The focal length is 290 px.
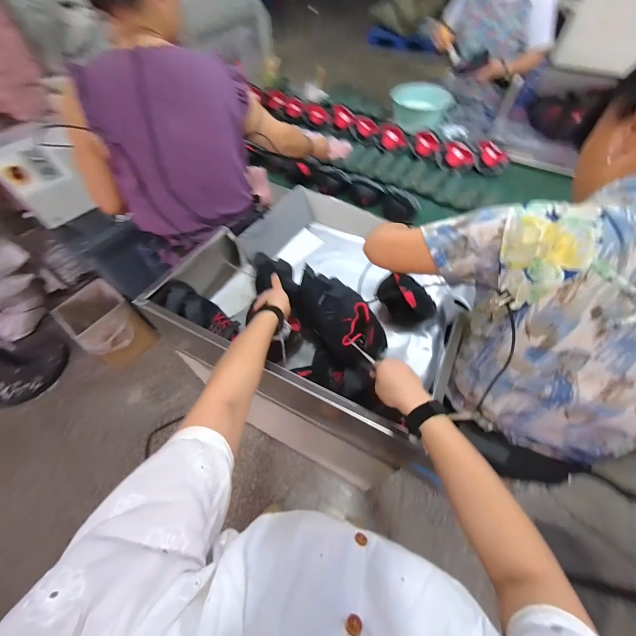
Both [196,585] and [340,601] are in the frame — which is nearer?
[196,585]

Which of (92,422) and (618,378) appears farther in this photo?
(92,422)

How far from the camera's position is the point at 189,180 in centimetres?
81.0

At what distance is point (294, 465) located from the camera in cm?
134.3

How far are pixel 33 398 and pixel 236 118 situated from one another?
1.87 metres

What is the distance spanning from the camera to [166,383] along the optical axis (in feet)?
5.38

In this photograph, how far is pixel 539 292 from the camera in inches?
17.27

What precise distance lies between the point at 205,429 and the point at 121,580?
0.485 feet

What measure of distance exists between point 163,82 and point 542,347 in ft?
3.10

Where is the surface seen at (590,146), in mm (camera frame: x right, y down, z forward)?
(455, -285, 480)

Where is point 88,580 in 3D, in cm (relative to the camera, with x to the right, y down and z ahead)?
(-13.2, 15.1, 16.5)

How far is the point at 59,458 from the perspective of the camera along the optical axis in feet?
4.73

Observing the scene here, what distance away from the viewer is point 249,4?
168.1 cm

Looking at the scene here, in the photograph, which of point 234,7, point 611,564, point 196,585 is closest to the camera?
point 196,585

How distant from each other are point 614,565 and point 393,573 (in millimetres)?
1397

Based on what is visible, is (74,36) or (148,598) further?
(74,36)

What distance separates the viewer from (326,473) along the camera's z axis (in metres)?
1.32

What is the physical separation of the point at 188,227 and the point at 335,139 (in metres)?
1.05

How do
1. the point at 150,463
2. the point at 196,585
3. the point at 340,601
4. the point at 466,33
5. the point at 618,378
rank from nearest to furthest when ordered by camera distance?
1. the point at 196,585
2. the point at 340,601
3. the point at 150,463
4. the point at 618,378
5. the point at 466,33

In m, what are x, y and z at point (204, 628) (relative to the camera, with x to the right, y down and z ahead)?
(-0.069, 0.188, 0.175)

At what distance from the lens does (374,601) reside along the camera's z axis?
236 millimetres

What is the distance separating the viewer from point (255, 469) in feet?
4.36

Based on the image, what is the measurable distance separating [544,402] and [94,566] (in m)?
0.64
